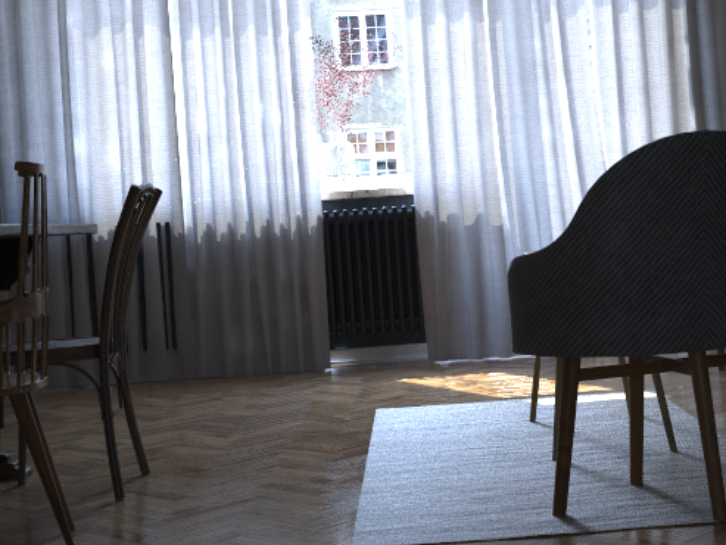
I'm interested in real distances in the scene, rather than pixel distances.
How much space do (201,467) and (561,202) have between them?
9.02 feet

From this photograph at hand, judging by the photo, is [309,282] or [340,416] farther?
[309,282]

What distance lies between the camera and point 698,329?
8.78ft

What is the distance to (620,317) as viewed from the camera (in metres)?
2.69

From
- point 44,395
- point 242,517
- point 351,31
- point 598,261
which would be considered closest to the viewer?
point 598,261

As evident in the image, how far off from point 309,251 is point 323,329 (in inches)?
14.7

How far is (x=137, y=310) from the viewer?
6.20 meters

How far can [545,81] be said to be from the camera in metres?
6.04

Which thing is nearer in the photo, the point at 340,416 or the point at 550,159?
the point at 340,416

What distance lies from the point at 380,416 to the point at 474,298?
5.39 feet

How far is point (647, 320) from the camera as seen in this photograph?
267 centimetres

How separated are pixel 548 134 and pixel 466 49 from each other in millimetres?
559

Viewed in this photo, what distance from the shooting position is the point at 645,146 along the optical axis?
2.62 meters

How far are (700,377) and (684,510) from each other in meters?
0.30

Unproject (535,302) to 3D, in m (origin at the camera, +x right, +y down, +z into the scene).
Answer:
(0.37, 0.07, 2.81)

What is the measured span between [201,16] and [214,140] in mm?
579

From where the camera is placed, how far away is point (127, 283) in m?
3.67

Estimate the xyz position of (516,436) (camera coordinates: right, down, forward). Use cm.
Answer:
(46, 49, 390)

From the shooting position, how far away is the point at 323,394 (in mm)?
5291

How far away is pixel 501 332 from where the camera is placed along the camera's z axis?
607 cm

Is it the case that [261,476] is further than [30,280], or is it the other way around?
[30,280]

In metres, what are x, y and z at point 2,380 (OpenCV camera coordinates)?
(-0.75, 0.22, 2.79)

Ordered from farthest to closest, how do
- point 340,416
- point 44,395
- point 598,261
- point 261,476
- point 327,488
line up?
point 44,395 > point 340,416 > point 261,476 > point 327,488 > point 598,261
